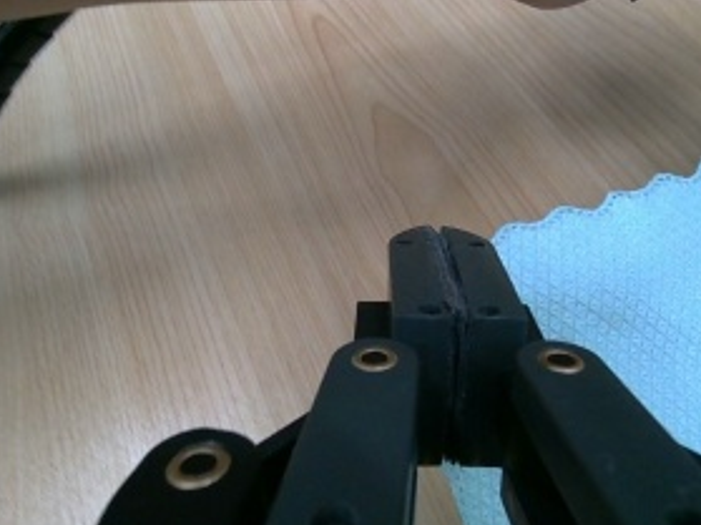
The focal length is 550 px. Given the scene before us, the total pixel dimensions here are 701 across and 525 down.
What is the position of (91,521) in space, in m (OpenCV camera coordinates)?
(-0.059, 0.060, 0.131)

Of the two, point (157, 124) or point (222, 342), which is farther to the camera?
point (157, 124)

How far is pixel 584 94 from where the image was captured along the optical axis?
20.0 cm

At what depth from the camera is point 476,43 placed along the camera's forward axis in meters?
0.217

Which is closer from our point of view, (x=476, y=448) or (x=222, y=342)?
(x=476, y=448)

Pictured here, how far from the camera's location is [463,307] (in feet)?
0.263

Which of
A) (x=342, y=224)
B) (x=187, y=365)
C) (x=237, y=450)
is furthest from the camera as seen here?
(x=342, y=224)

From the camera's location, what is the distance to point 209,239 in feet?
0.562

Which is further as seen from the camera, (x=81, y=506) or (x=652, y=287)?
(x=652, y=287)

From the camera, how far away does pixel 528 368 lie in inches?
2.72

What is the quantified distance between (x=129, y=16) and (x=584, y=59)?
188 mm

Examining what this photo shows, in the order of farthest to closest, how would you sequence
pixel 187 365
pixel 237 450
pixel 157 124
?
pixel 157 124, pixel 187 365, pixel 237 450

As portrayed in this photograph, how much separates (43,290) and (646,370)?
168 mm

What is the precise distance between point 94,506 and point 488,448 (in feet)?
0.330

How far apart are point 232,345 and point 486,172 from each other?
3.88 inches

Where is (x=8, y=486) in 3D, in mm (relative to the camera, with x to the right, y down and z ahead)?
(-81, 53, 136)

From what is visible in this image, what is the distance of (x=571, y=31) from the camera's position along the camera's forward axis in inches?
8.66

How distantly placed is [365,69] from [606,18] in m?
0.109

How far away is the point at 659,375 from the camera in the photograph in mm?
134

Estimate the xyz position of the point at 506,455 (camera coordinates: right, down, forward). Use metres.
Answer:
(0.022, 0.028, 0.077)

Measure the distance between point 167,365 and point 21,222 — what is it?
7.2 centimetres

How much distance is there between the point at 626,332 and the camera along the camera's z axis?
143mm

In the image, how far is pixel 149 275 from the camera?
16.5 centimetres
